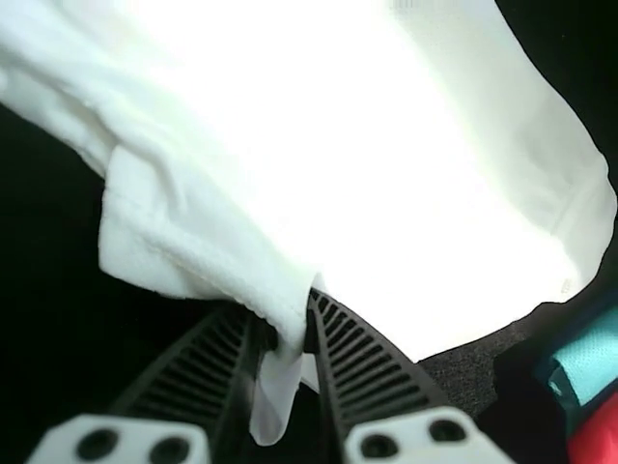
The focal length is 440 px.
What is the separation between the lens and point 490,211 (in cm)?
18.0

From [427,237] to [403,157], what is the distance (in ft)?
0.11

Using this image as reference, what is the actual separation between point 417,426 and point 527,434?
0.18 metres

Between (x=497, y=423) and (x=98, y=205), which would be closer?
(x=98, y=205)

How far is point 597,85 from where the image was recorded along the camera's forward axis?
187 millimetres

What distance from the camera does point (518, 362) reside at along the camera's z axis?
0.21 m

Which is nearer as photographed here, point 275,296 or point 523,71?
point 275,296

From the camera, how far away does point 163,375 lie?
0.304 ft

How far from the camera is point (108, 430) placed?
0.07 m

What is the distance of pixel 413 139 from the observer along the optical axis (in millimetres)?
169

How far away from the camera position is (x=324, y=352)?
101mm

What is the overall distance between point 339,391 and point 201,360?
0.03 metres

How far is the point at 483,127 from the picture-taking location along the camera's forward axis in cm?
17.3

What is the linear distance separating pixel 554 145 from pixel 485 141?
30mm

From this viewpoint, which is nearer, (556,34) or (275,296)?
(275,296)

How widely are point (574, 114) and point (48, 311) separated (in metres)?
0.22

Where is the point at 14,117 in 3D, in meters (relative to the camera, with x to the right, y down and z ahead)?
(-0.094, -0.035, 0.143)

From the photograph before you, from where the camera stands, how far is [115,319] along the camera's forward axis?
164 mm

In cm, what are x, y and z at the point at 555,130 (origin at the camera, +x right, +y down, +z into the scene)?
(10.1, -3.8, 17.8)

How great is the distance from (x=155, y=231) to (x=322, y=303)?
5.1 cm

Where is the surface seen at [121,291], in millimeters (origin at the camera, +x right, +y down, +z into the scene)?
(-67, 24, 162)
